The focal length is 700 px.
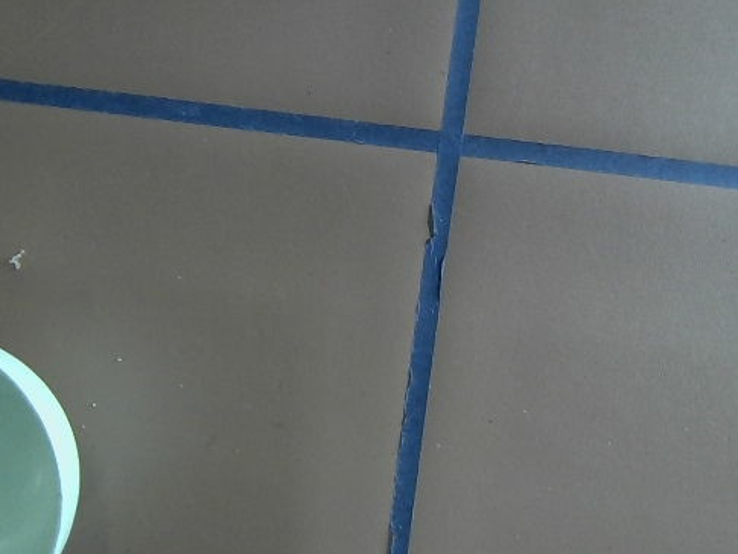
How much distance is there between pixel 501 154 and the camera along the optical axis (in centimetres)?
31.6

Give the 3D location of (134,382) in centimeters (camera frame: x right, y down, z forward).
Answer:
(-10.8, 4.9, 32.5)

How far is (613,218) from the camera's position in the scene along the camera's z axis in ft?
1.035

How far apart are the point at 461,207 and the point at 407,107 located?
5.1 cm

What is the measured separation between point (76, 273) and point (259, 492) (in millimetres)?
131

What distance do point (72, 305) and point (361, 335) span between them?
0.134m

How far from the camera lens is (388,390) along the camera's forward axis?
1.054 ft

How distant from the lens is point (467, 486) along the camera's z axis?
1.055 ft

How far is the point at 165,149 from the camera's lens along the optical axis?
0.321m

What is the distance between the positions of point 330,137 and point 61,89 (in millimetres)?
124

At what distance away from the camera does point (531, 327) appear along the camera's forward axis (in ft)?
1.044

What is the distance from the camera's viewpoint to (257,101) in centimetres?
31.9

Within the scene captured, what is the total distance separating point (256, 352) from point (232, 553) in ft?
0.311

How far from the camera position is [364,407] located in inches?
12.67

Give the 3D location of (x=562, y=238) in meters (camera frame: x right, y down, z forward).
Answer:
(0.087, -0.017, 0.317)

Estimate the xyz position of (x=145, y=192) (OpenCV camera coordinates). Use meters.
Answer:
(-0.102, -0.038, 0.322)

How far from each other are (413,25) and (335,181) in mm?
78

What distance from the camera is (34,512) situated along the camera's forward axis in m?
0.315
